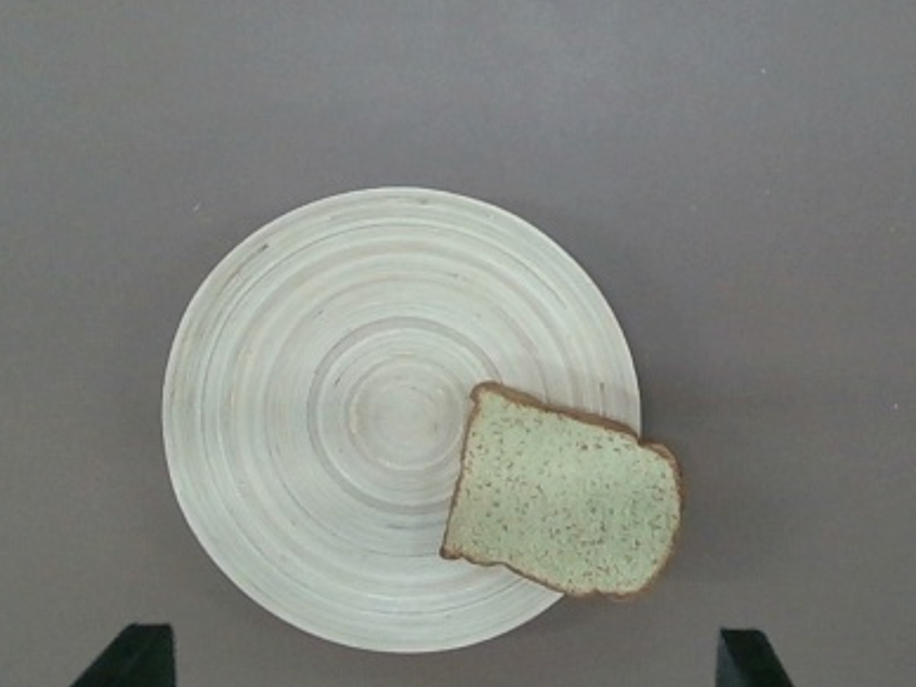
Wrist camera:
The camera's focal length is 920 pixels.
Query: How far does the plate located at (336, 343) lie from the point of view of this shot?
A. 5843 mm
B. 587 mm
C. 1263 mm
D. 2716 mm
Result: B
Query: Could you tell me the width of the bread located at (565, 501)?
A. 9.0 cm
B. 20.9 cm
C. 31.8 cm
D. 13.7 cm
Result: D
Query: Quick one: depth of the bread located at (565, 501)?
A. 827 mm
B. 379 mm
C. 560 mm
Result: C
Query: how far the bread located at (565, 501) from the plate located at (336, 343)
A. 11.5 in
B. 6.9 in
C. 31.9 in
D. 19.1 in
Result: B
